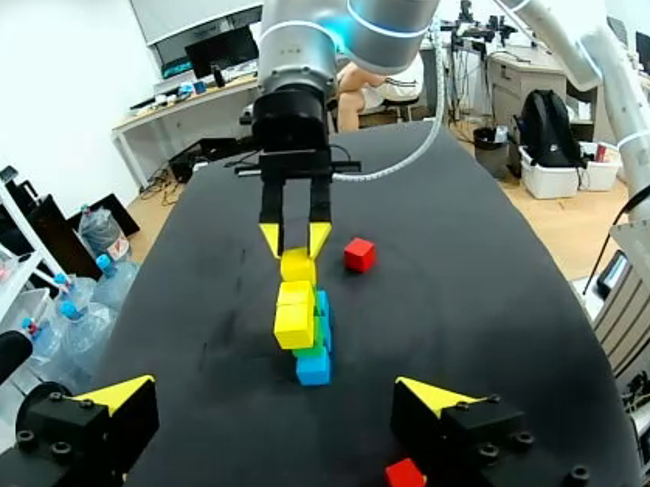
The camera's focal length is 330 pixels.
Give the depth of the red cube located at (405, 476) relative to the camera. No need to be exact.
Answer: Around 0.21 m.
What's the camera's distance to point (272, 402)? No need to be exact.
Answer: I'd estimate 0.32 m.
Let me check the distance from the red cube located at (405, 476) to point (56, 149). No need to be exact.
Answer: My estimate is 2.65 m.
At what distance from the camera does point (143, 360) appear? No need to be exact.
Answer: It's roughly 0.38 m from the lens.
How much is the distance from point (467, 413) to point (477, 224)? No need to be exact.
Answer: Around 0.47 m.
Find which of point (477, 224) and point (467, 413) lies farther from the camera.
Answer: I'd go with point (477, 224).
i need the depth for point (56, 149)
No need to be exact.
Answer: Maybe 1.71 m.
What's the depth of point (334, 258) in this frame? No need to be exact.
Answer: Its depth is about 0.48 m.
